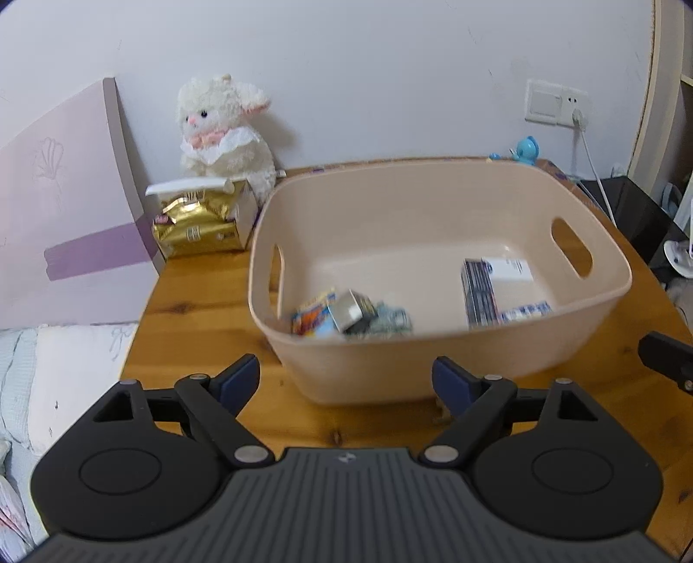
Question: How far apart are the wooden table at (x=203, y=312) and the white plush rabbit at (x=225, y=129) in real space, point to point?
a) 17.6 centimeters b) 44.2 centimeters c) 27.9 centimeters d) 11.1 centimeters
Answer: c)

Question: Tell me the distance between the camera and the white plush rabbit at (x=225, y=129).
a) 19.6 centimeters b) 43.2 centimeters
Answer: b)

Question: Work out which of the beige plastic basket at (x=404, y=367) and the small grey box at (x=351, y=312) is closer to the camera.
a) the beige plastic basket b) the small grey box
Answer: a)

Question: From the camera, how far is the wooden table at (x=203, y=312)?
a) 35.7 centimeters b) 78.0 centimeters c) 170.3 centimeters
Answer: a)

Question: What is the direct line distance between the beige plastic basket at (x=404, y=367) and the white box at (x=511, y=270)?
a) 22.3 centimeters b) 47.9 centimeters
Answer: a)

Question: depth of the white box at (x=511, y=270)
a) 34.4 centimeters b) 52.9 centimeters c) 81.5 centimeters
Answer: a)

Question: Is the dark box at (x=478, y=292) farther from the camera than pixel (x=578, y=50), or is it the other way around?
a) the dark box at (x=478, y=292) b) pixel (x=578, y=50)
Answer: b)

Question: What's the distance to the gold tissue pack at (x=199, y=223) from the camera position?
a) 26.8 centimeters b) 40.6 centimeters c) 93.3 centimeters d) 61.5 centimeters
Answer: b)

